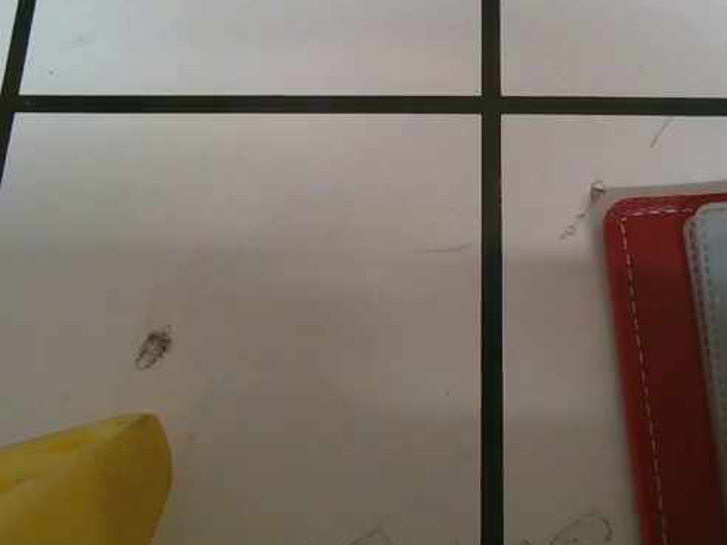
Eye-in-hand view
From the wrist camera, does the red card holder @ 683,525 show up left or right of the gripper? right
